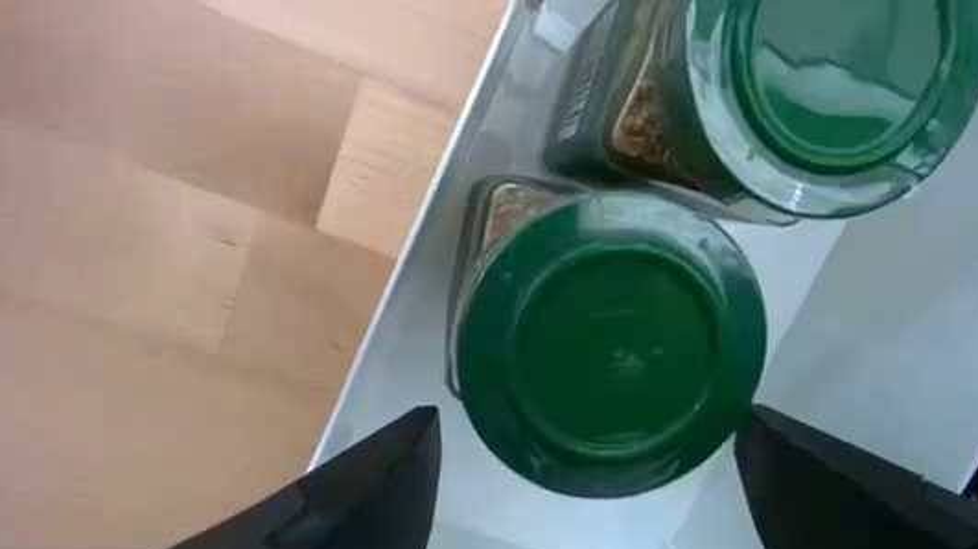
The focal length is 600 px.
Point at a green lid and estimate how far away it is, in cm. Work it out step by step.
Position in the image: (612, 347)
Endpoints: (550, 489), (673, 203)
Size in pixels = √((673 - 550)² + (489 - 203)²) = 311 px
True size ≈ 4.6 cm
Depth = focal length × true size / size in pixels = 600 × 4.6 / 311 = 8.9 cm
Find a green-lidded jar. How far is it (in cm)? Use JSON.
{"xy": [785, 107], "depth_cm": 7.8}
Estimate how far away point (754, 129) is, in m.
0.079
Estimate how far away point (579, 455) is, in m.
0.089
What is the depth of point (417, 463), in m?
0.078
